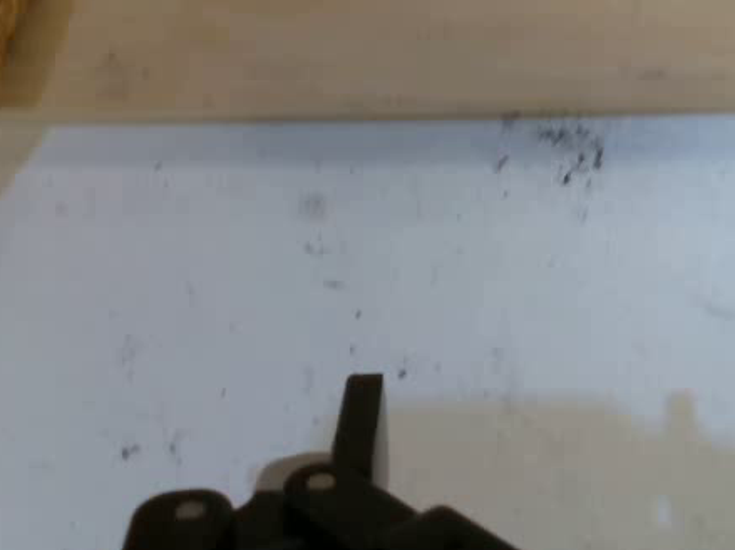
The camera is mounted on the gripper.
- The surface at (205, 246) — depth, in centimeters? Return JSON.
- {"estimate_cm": 33.0}
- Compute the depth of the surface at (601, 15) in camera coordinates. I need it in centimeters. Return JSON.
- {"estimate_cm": 29.7}
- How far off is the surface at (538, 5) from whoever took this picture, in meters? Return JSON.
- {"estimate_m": 0.301}
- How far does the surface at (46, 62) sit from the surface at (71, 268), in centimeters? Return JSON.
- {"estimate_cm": 6.8}
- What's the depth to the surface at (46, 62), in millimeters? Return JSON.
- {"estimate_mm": 336}
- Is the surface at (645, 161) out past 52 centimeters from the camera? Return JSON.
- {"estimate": false}
